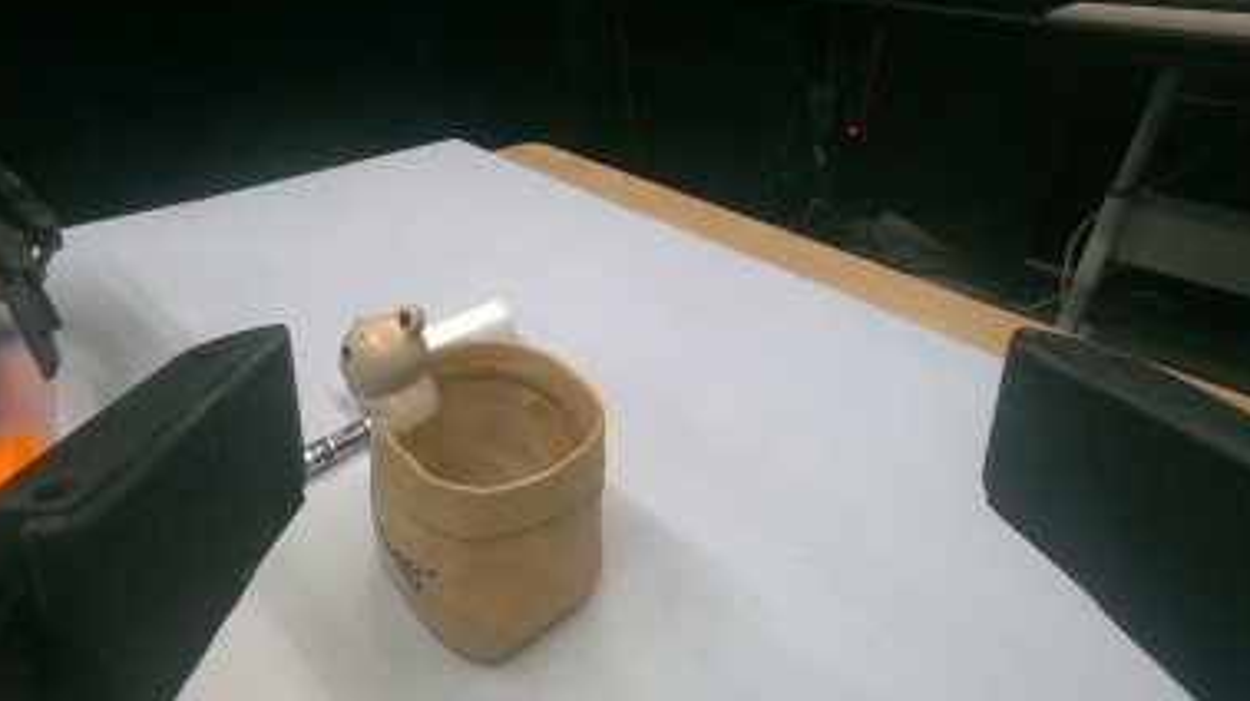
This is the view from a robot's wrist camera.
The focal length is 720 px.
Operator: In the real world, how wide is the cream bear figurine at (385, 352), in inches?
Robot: My estimate is 0.9 inches.
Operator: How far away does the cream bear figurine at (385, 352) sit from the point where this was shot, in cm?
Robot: Its depth is about 21.3 centimeters.
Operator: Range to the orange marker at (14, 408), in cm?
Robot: Roughly 32.2 centimeters from the viewpoint.
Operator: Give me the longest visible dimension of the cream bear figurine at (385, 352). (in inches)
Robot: Estimated 1.4 inches.
